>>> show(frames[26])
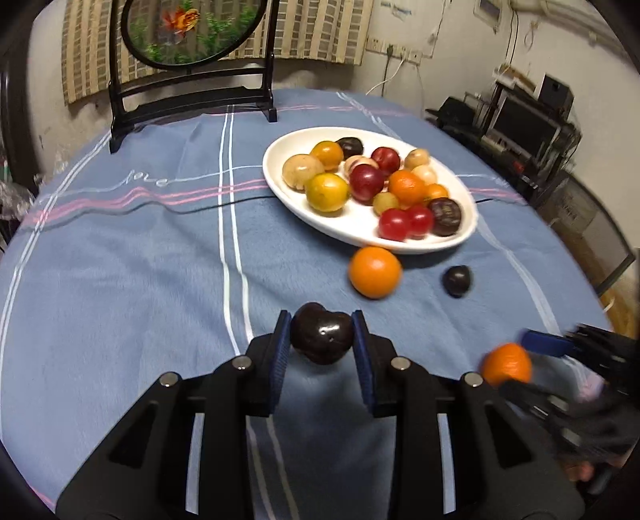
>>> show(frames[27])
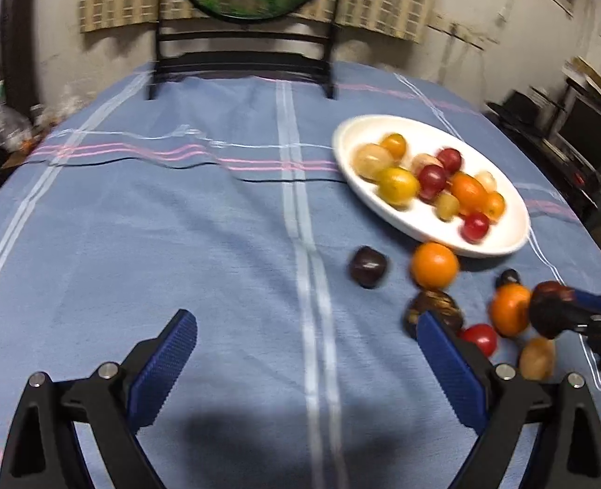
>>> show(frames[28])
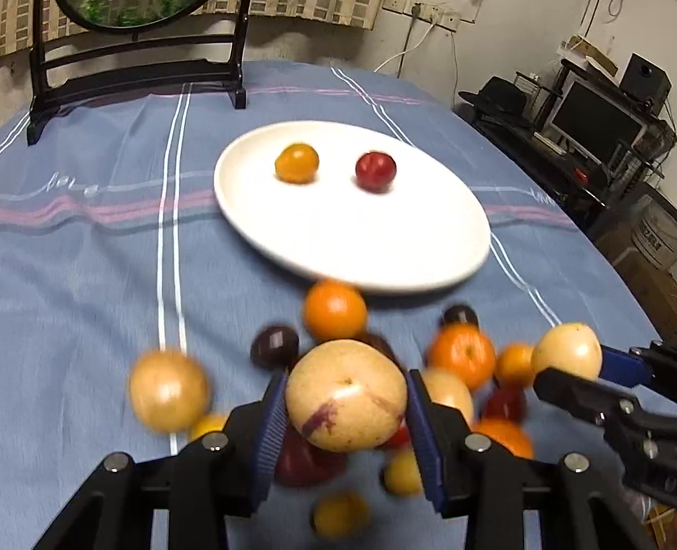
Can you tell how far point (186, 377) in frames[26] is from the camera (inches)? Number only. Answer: 4.8
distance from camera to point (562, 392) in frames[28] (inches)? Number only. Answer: 4.9
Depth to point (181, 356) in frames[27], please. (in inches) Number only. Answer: 3.8
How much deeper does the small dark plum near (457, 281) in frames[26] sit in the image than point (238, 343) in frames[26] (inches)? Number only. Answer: 1.7
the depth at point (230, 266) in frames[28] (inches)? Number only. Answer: 9.4
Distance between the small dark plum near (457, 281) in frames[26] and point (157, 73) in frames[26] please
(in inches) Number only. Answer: 49.1
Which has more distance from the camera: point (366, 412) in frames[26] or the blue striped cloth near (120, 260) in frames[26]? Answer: blue striped cloth near (120, 260) in frames[26]
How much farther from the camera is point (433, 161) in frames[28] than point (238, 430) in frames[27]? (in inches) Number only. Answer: 9.2
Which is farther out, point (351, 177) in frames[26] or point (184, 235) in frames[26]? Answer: point (351, 177) in frames[26]
